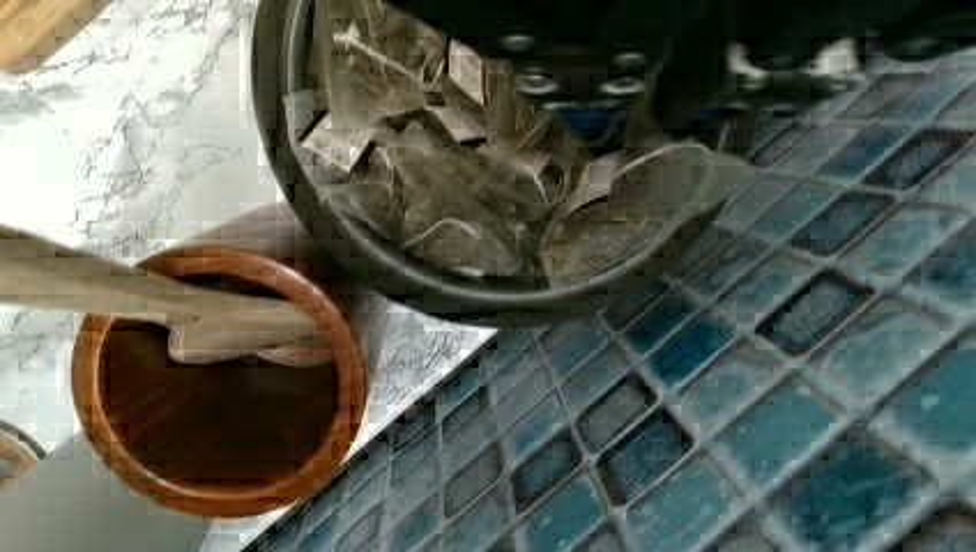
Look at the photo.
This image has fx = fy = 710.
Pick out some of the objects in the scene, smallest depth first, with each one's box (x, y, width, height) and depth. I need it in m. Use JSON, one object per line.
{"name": "tea bag", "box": [315, 0, 132, 131], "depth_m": 0.201}
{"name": "dark round bowl", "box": [251, 0, 467, 327], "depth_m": 0.202}
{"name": "tea bag", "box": [486, 60, 69, 92], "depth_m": 0.214}
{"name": "tea bag", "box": [315, 150, 88, 91], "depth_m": 0.214}
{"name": "tea bag", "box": [389, 122, 136, 154], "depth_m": 0.219}
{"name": "tea bag", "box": [414, 115, 143, 108], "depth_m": 0.219}
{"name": "wooden spoon", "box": [0, 225, 320, 138], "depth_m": 0.235}
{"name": "brown wooden bowl", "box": [71, 246, 295, 272], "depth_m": 0.269}

